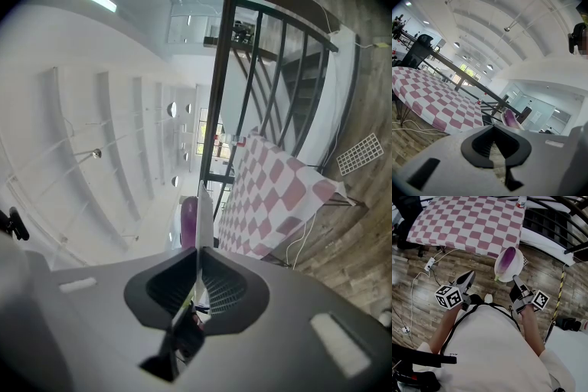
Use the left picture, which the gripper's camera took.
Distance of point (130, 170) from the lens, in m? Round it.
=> The depth is 4.03 m.
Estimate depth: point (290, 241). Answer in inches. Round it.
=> 40 in.
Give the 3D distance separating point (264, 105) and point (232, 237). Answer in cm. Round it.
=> The distance is about 230 cm.
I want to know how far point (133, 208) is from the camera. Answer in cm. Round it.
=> 460 cm, roughly.
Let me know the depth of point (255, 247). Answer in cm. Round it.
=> 46 cm from the camera.
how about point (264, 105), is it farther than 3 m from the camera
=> No
